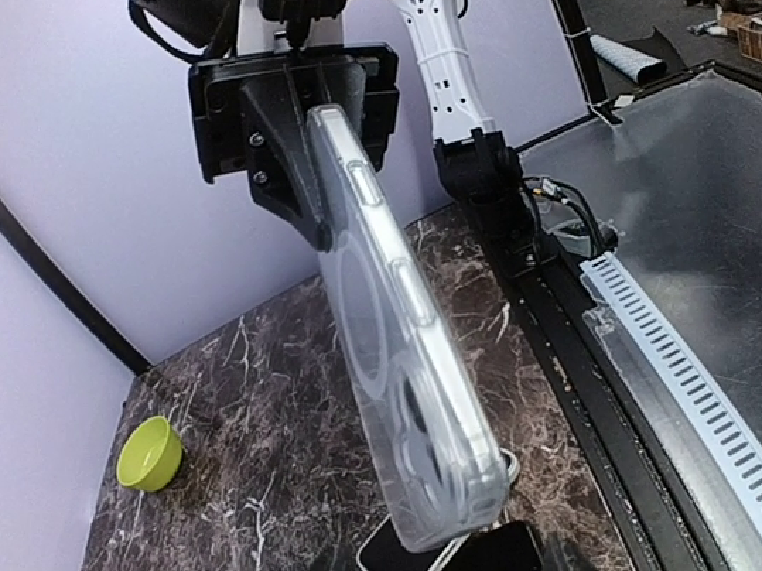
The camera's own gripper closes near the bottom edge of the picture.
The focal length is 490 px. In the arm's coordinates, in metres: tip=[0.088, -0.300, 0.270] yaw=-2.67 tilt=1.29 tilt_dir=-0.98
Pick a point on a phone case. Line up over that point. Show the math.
Phone case: pixel (438, 462)
Spot straight below the gripper: below the image
Error right in the image ≈ -0.001 m
Error up in the image ≈ 0.025 m
Image right, in the arm's axes = (cos(yaw), sin(yaw)) = (cos(-2.67), sin(-2.67)) = (-0.891, -0.454)
Image up, in the arm's axes = (-sin(yaw), cos(yaw)) = (0.454, -0.891)
Move = error right × image right + error up × image up = -0.001 × (-0.891, -0.454) + 0.025 × (0.454, -0.891) = (0.012, -0.022) m
New position = tip + move = (0.088, -0.300) + (0.012, -0.022) = (0.100, -0.322) m
Length of the move = √(0.012² + (-0.022)²) = 0.025 m
Lined up to begin with (within 0.02 m)? 0.025 ≥ 0.02, so no
